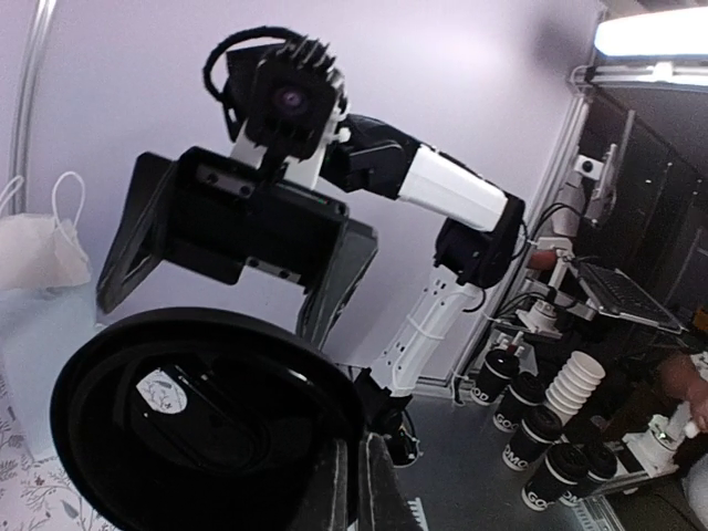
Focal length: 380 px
Q1. Depth to the spot at [287, 136], please. Report lengths in millimetres. Digits only.
A1. 163

Q2. How far back from the lens is the spot at [530, 76]? Report lengths in millimetres. Digits only.
A2. 595

Q3. Tell me how far it is between the spot at [603, 185] and the spot at [94, 202]. Report lengths in millimetres. Digits only.
A3. 967

Q4. Can you estimate how far the spot at [530, 76] is from the spot at [22, 311]? Report lengths in millimetres. Digits only.
A4. 832

